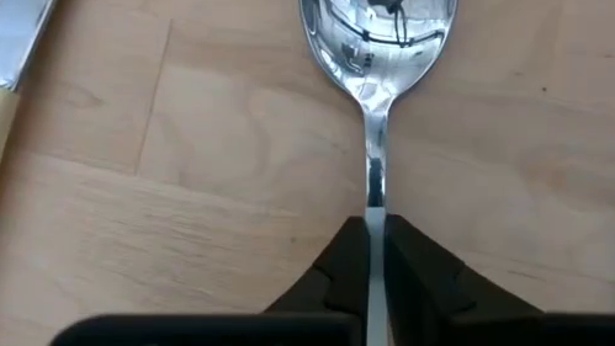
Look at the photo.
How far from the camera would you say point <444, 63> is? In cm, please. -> The camera is 9.3 cm from point <444, 63>.
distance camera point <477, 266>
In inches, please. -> Looks like 3.8 in.
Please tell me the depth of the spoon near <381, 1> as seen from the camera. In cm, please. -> 9.1 cm or so.
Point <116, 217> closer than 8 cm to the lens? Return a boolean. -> False
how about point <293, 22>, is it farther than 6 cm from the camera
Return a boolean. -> True
